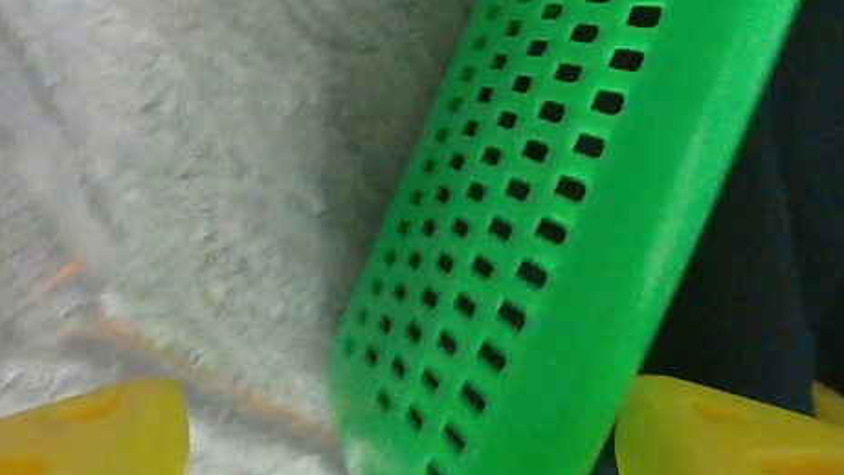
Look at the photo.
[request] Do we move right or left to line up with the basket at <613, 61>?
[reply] Right
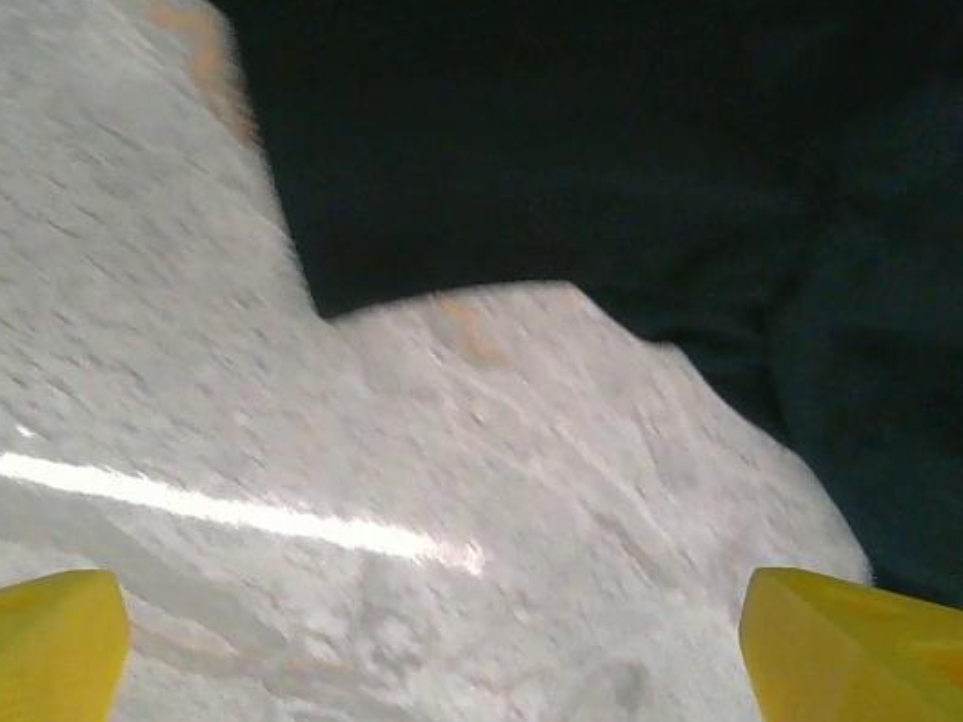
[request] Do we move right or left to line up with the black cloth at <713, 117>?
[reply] Right
